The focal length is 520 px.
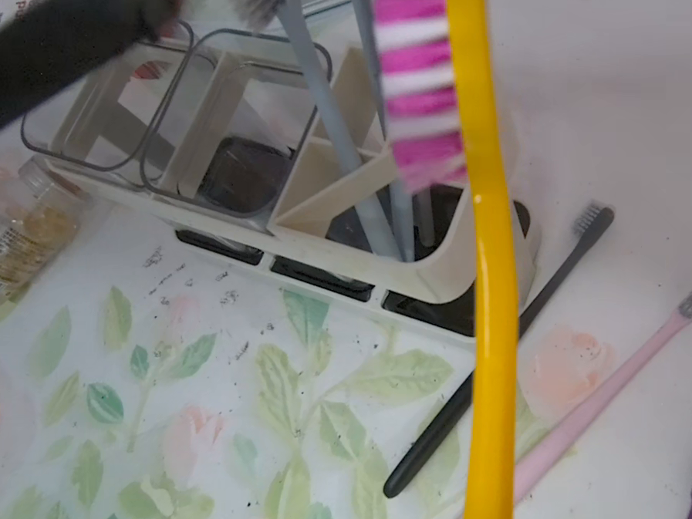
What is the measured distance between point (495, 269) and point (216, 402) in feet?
0.95

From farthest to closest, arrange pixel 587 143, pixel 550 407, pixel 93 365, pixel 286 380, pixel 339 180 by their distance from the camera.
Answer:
1. pixel 93 365
2. pixel 286 380
3. pixel 587 143
4. pixel 550 407
5. pixel 339 180

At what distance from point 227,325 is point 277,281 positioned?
44 millimetres

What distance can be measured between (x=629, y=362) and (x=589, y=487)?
0.201 ft

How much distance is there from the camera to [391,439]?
0.907ft

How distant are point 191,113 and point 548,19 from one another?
222 millimetres

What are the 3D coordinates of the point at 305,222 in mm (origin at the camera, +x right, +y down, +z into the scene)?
(-13, -12, 213)

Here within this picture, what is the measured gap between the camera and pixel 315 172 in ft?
0.72

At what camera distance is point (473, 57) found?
6.4cm

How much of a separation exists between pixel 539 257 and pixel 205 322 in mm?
214

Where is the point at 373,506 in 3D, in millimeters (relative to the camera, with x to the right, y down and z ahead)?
(15, 121, 268)

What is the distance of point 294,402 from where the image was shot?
31.1cm

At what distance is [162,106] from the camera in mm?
268

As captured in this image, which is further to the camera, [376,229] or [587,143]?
[587,143]

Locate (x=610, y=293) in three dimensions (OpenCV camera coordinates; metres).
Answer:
(0.139, 0.016, 0.250)

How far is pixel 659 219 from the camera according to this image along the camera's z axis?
251mm

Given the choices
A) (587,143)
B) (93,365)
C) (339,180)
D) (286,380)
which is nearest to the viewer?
(339,180)

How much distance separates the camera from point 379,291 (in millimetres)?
291

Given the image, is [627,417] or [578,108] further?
[578,108]

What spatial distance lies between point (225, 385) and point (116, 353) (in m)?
0.09

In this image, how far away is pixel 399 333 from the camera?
0.30m

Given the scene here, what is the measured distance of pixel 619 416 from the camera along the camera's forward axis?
226 millimetres
